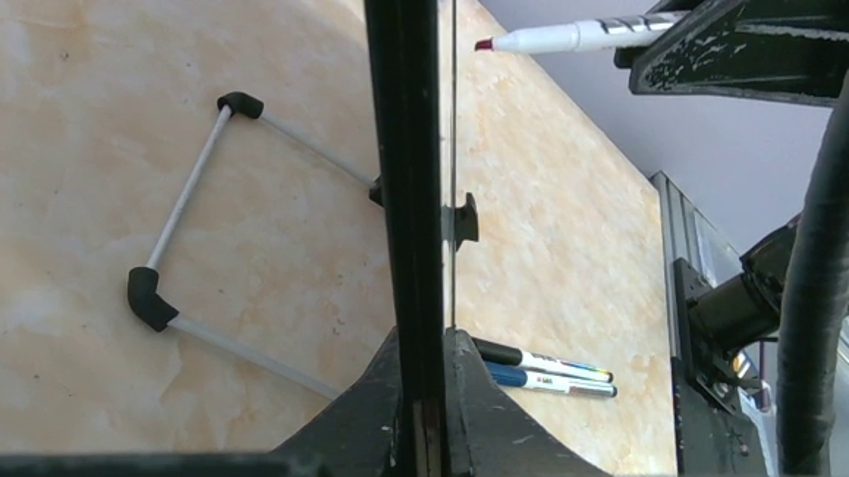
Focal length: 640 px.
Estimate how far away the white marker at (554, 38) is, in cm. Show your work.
Physical size ≈ 6.9 cm
Edge pixels: (475, 47), (671, 27)
Size in the image = √((671 − 475)² + (47 − 27)²) = 197 px
Distance = focal length × physical size / size in the image = 640 × 6.9 / 197 = 22.4 cm
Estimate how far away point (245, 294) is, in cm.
27.0
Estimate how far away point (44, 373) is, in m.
0.20
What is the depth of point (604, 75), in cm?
82.1
